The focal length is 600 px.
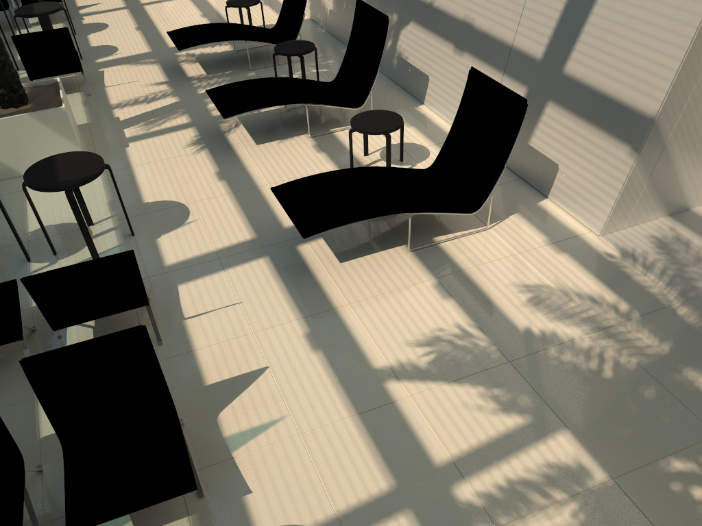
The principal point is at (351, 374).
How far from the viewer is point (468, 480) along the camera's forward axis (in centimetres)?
370

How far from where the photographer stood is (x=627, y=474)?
3680mm

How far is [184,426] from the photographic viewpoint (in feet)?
13.5

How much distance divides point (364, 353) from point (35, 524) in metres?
2.44

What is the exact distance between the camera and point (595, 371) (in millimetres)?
4299

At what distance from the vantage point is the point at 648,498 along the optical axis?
3559 millimetres

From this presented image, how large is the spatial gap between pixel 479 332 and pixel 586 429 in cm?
113

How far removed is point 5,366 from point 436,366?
130 inches

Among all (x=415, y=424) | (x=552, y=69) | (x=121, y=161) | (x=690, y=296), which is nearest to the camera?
(x=415, y=424)

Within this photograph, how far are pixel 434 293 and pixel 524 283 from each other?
773 millimetres

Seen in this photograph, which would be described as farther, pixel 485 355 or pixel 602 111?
pixel 602 111

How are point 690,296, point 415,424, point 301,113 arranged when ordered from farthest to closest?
1. point 301,113
2. point 690,296
3. point 415,424

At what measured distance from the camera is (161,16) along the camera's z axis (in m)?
11.1

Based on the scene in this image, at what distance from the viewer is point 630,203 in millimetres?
5342

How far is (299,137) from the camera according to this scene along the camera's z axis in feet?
23.7

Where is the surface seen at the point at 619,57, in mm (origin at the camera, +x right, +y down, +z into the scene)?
(2246, -2649, 5002)

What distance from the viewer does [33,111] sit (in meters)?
6.57

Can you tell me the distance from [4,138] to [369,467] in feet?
18.7

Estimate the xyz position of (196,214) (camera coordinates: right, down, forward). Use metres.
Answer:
(-1.57, -1.62, 6.07)

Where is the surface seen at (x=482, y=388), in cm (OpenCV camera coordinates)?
(93, 10, 423)

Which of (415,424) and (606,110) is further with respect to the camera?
(606,110)

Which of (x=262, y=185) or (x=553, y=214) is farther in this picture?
(x=262, y=185)

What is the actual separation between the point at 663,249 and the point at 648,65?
1.51m
